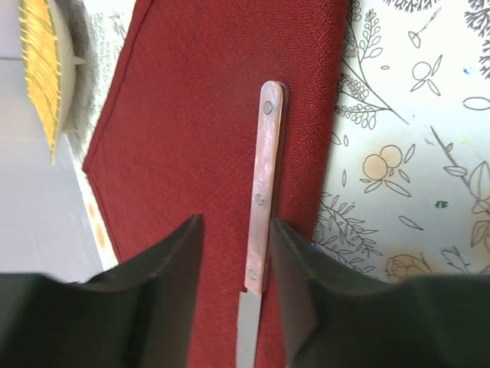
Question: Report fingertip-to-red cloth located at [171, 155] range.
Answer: 10.0 cm

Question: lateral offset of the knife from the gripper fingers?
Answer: 1.6 cm to the right

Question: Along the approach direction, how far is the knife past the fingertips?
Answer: 3.8 cm

